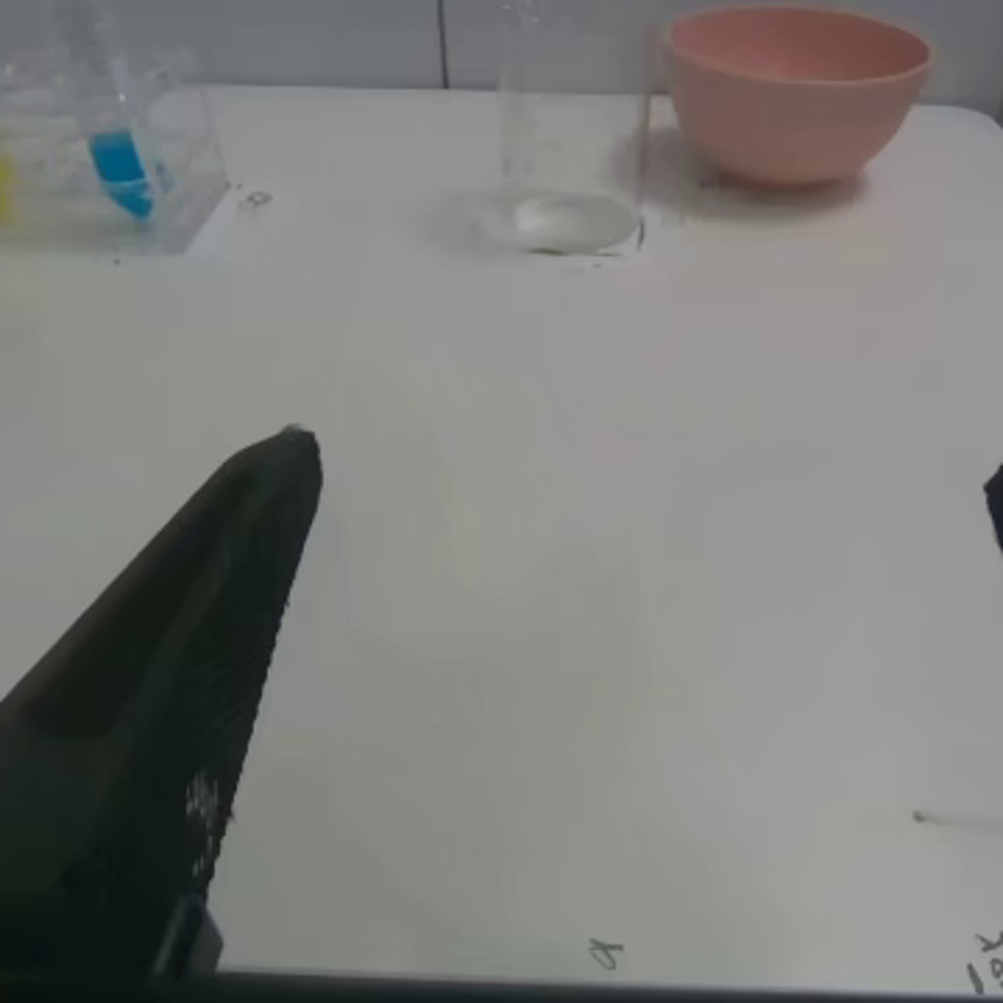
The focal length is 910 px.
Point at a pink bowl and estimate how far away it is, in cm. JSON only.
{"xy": [792, 84], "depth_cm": 44.9}
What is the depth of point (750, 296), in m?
0.43
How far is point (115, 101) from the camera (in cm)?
42.2
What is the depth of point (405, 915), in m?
0.21
